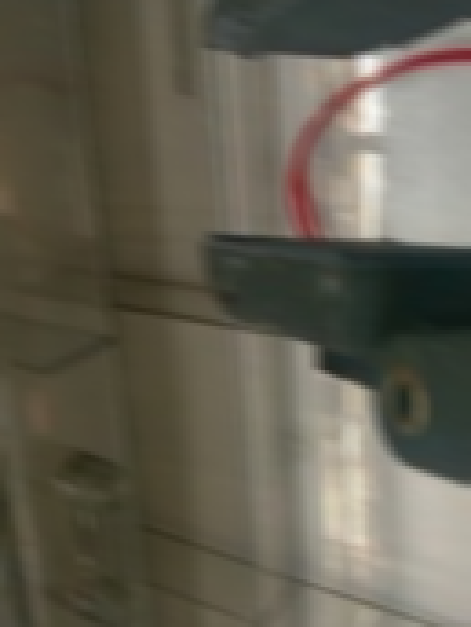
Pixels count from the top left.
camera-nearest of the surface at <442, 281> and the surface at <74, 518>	The surface at <442, 281>
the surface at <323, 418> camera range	18.9 centimetres
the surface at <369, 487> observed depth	18.8 centimetres
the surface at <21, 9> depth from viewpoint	13.3 centimetres
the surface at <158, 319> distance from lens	20.6 centimetres
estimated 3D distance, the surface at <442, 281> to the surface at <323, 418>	11.4 centimetres
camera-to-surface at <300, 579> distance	20.9 centimetres
